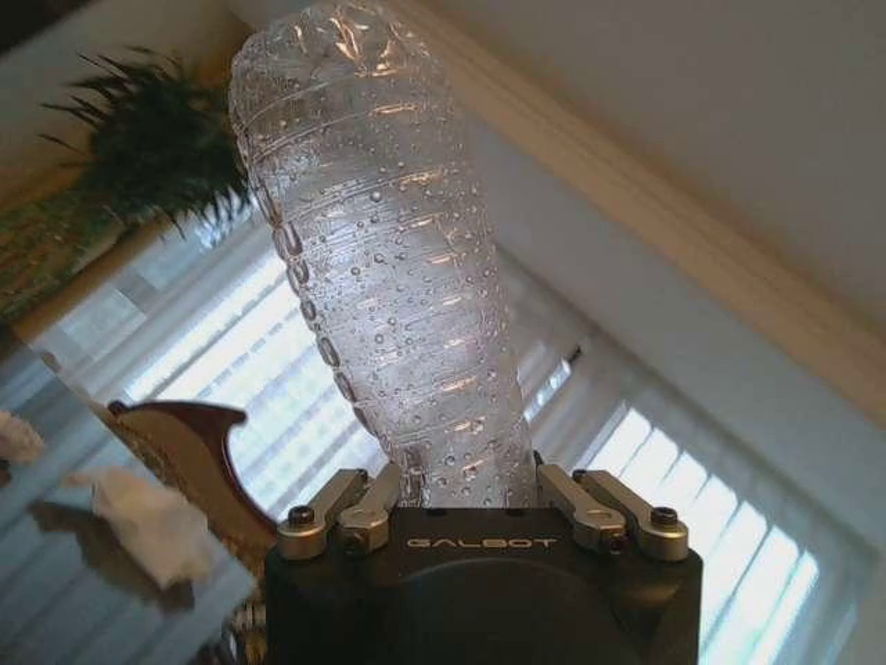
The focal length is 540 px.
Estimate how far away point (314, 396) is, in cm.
253.4
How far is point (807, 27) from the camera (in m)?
1.335
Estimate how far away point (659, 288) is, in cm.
205.2
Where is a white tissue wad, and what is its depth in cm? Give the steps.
Location: (158, 527)
Edge pixels: (121, 542), (176, 492)
Size in the image = sqrt((176 - 121)^2 + (542 - 492)^2) = 74 px
Actual size: about 6.3 cm
Distance from the camera = focal length * actual size / size in the image = 540 * 6.3 / 74 = 46.0 cm
